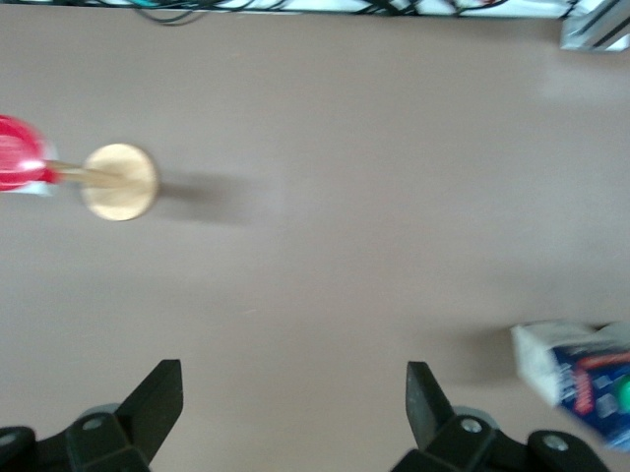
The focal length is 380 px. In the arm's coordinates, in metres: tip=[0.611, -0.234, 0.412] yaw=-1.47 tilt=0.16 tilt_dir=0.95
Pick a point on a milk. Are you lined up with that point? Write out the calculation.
Milk: pixel (581, 380)
Spot straight below the gripper: (345, 286)
Error right in the image ≈ 0.250 m
Error up in the image ≈ -0.085 m
Image right, in the arm's axes = (cos(yaw), sin(yaw)) = (cos(-1.47), sin(-1.47)) = (0.101, -0.995)
Image up, in the arm's axes = (-sin(yaw), cos(yaw)) = (0.995, 0.101)
Move = error right × image right + error up × image up = 0.250 × (0.101, -0.995) + (-0.085) × (0.995, 0.101) = (-0.059, -0.257) m
New position = tip + move = (0.611, -0.234) + (-0.059, -0.257) = (0.552, -0.491) m
Distance to move = √((-0.059)² + (-0.257)²) = 0.264 m
Lined up (within 0.02 m)? 0.264 ≥ 0.02, so no
